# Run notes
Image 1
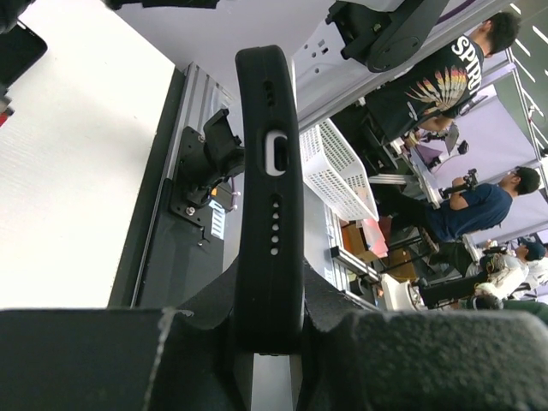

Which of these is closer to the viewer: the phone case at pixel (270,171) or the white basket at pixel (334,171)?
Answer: phone case
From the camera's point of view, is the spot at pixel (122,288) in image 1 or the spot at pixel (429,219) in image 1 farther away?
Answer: spot at pixel (429,219) in image 1
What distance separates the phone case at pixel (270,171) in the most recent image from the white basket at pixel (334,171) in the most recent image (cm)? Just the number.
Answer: 77.6
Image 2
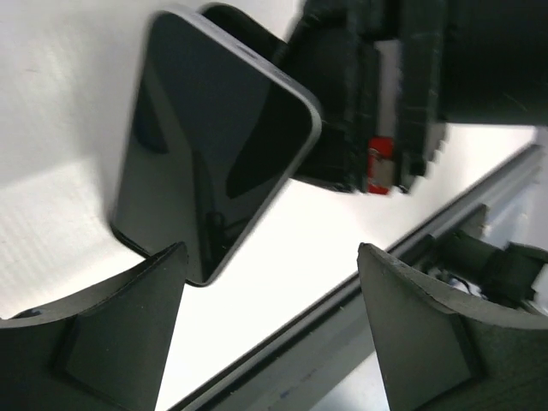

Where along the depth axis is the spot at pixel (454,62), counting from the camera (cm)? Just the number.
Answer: 9.7
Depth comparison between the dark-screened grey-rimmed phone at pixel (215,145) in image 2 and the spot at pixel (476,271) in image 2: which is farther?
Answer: spot at pixel (476,271) in image 2
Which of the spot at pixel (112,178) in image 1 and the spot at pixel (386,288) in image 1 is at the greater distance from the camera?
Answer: spot at pixel (386,288) in image 1
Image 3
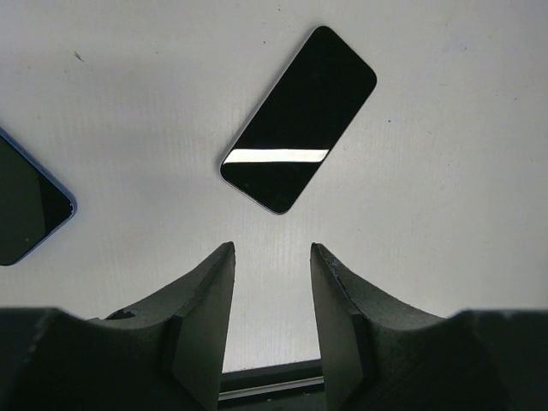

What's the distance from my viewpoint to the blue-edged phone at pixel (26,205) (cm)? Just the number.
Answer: 23.2
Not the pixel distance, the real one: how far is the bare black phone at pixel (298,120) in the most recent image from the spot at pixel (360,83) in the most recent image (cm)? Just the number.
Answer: 6.1
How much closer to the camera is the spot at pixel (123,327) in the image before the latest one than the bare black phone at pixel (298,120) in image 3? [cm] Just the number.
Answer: 18.2
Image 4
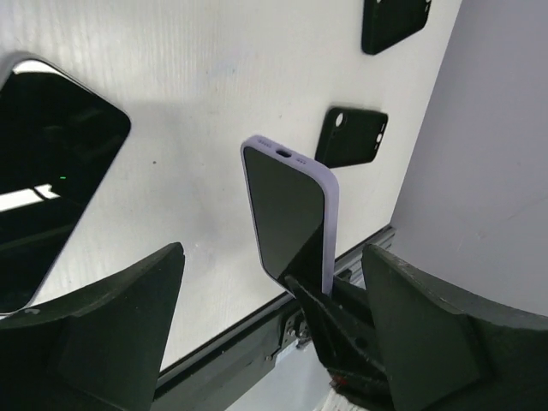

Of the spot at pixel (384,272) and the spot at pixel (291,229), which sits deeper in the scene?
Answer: spot at pixel (291,229)
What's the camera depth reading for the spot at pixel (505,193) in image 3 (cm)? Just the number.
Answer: 34.4
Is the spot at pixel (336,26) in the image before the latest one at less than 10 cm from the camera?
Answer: no
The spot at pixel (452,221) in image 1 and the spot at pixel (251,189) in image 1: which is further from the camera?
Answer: spot at pixel (452,221) in image 1
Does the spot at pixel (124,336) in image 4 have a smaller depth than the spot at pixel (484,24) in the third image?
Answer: yes
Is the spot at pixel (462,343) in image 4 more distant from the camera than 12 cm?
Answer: no
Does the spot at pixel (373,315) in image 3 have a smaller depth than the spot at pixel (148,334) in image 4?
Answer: yes
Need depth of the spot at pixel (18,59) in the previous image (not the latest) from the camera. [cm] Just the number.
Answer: 22.0
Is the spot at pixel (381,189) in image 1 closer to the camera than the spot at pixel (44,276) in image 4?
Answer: no
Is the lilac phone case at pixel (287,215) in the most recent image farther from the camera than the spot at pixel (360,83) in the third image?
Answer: no
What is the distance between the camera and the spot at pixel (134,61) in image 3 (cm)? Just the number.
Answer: 23.6
